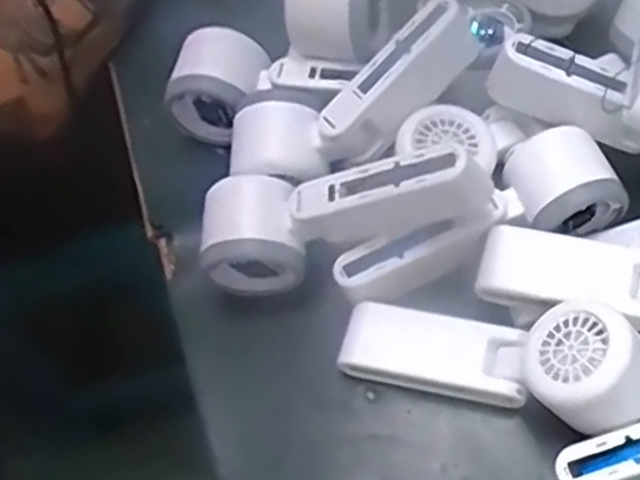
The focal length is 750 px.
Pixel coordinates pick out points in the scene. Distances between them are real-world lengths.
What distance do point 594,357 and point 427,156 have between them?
4.94 inches

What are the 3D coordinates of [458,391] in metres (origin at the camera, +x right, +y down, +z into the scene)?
(0.073, 0.081, 0.387)

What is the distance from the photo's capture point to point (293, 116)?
0.424m

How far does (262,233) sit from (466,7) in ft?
0.622

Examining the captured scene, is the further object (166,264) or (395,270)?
(166,264)

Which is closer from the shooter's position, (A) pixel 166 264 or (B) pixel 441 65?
(B) pixel 441 65

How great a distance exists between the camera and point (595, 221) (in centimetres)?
40.9

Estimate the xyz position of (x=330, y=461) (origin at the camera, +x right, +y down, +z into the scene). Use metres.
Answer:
(0.006, 0.118, 0.396)

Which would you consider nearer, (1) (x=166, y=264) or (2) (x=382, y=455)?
(2) (x=382, y=455)

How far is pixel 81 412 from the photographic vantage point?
39.94 inches

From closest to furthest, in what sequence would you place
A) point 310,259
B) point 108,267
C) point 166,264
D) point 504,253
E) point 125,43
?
1. point 504,253
2. point 310,259
3. point 166,264
4. point 125,43
5. point 108,267

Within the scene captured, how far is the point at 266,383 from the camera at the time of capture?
1.367 ft

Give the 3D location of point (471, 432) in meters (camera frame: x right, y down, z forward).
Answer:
(0.081, 0.103, 0.387)

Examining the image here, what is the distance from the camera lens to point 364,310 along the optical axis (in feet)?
1.321

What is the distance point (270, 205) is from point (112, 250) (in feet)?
1.449

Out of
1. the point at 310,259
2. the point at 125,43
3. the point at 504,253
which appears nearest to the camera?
the point at 504,253

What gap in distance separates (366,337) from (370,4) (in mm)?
201

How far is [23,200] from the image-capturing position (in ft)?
2.174

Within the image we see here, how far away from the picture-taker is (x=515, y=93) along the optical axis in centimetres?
41.9

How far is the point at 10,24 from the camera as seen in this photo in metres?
0.500

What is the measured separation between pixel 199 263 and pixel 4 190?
0.290 m

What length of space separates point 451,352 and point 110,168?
401 mm

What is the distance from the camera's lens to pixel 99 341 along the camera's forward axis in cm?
94.4
